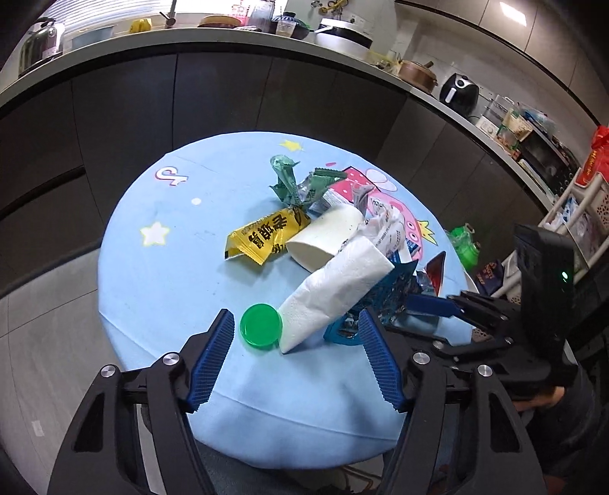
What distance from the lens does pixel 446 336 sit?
25.0 centimetres

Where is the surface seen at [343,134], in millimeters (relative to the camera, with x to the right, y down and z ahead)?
(249, -679, 1171)

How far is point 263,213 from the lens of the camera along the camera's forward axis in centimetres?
29.9

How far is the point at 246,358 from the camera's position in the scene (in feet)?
0.602

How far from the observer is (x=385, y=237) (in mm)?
209

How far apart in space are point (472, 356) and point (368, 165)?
465 mm

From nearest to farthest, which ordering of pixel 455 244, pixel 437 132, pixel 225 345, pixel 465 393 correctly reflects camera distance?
pixel 465 393, pixel 225 345, pixel 455 244, pixel 437 132

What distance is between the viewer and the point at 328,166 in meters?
0.426

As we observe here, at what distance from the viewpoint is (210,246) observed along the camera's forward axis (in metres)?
0.245

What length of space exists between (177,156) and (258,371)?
0.349 m

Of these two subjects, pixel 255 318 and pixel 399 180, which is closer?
pixel 255 318

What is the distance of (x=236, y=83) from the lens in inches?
24.82

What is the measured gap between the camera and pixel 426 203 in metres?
1.390

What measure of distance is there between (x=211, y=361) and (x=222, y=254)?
17.7 centimetres

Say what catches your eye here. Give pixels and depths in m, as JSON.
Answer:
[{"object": "green cap", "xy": [261, 325], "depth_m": 0.200}, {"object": "paper cup", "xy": [327, 236], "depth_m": 0.237}, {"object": "folded white tissue", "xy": [335, 286], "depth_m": 0.170}, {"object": "yellow sachet", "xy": [266, 236], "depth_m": 0.246}, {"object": "round blue worktop", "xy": [160, 274], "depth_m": 0.206}]

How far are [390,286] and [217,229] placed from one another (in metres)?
0.198

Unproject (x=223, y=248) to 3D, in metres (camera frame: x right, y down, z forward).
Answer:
(-0.084, -0.009, 0.249)

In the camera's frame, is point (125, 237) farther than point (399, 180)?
No
